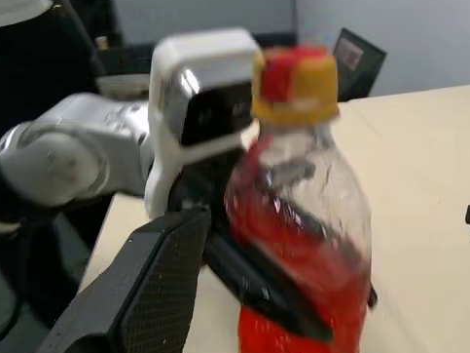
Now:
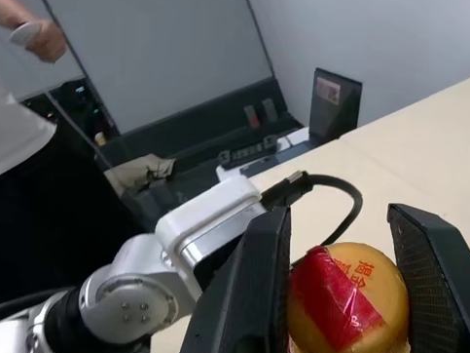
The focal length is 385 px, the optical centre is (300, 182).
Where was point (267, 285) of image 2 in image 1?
on the gripper
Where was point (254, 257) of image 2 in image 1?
on the gripper
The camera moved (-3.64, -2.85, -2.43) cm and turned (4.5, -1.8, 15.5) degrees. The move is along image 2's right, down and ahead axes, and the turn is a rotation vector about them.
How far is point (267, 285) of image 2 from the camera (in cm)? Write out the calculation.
In image 1: it moves with the camera, so can't triangulate
Estimated depth ~ 6.6 cm
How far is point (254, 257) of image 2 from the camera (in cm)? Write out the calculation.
In image 1: it moves with the camera, so can't triangulate
Estimated depth ~ 7.2 cm
